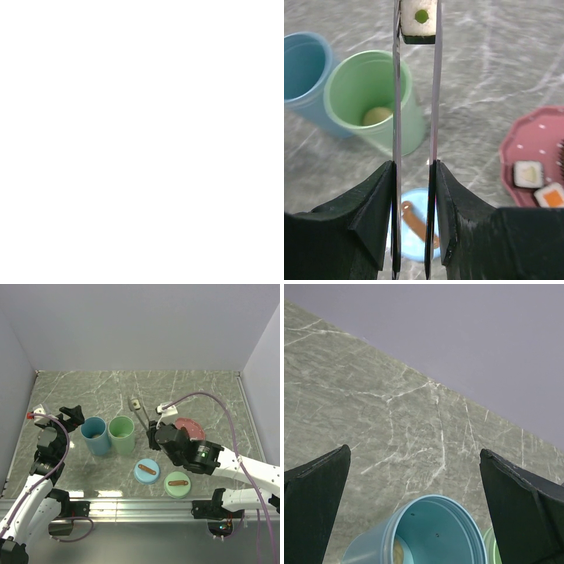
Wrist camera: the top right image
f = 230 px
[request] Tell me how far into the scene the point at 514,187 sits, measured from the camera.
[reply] 356 mm
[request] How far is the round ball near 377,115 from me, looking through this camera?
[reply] 380 mm
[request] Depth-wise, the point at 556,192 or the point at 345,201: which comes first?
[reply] the point at 345,201
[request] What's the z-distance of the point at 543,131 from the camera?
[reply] 378 mm
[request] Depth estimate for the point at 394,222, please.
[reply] 137 mm
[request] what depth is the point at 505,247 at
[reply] 31 mm
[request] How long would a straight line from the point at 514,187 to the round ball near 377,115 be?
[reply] 247 mm
